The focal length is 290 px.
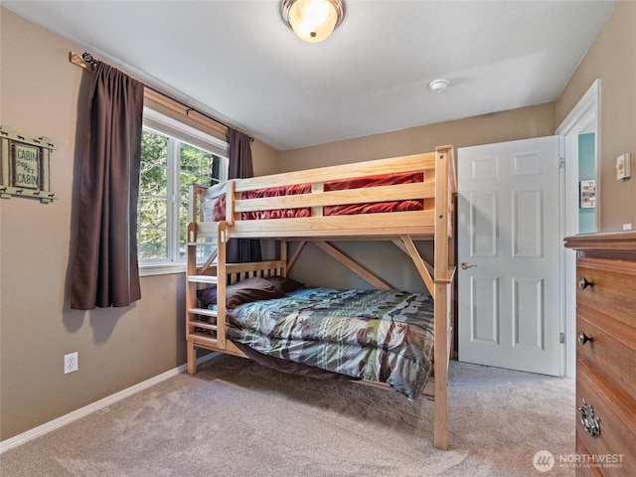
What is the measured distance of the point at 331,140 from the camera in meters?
3.47

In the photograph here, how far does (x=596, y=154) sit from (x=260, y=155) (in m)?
2.97

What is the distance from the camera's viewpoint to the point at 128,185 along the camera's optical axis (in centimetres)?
202

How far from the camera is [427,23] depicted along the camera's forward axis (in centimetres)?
161

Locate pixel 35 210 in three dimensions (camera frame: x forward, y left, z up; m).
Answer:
(1.64, 1.60, 0.16)

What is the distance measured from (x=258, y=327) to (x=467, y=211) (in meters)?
2.06

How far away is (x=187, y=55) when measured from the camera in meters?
1.88

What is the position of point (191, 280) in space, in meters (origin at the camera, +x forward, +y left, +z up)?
(2.41, 1.05, -0.35)

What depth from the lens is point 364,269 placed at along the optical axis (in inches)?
126

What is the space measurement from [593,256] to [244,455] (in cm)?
169

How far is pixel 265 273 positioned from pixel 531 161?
2.74 meters

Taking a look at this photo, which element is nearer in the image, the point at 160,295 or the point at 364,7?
the point at 364,7

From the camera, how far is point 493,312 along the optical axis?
8.34 ft

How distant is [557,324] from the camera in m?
2.35

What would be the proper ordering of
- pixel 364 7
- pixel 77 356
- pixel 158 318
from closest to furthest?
1. pixel 364 7
2. pixel 77 356
3. pixel 158 318

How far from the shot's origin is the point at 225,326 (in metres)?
2.24

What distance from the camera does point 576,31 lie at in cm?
166

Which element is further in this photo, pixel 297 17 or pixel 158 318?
pixel 158 318

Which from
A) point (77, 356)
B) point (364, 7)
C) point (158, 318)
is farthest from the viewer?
point (158, 318)

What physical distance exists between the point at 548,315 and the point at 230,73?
312 centimetres

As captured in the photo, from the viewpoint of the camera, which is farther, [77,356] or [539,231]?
[539,231]

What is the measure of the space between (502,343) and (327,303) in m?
1.58

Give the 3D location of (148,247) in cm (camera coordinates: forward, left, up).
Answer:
(236, 138, -8)
